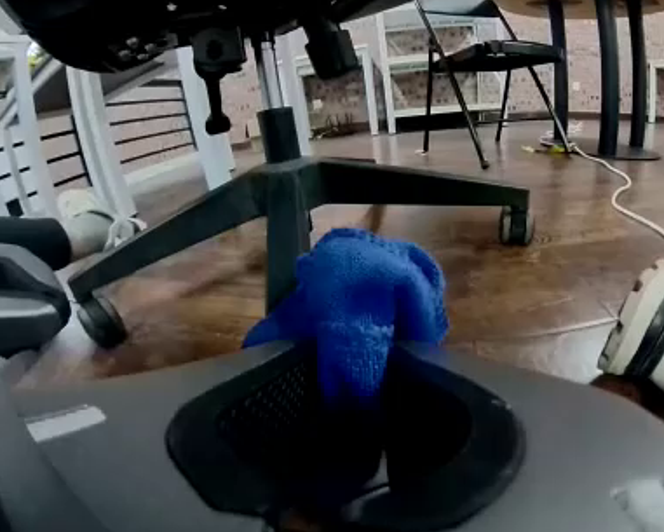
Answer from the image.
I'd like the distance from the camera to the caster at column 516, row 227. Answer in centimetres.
Estimated at 33.2 centimetres.
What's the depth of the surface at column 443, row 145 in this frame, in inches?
Somewhere near 46.7 inches.
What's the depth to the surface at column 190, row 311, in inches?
Looks like 14.4 inches.
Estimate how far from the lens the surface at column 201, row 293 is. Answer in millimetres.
Somewhere near 401 millimetres.
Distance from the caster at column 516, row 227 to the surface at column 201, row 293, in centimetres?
48.7 centimetres or so.
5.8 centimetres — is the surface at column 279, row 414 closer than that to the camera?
no
